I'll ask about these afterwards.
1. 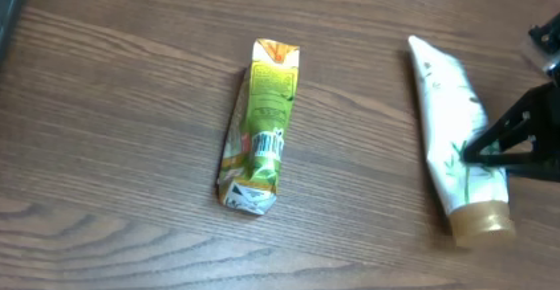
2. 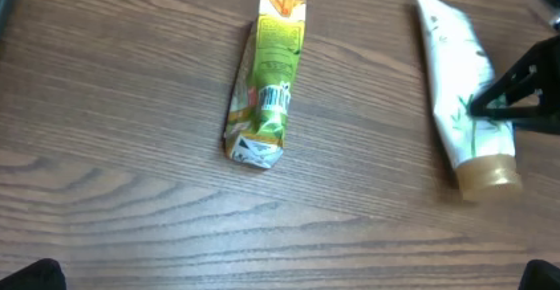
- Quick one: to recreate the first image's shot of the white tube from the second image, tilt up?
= yes
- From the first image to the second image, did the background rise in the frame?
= yes
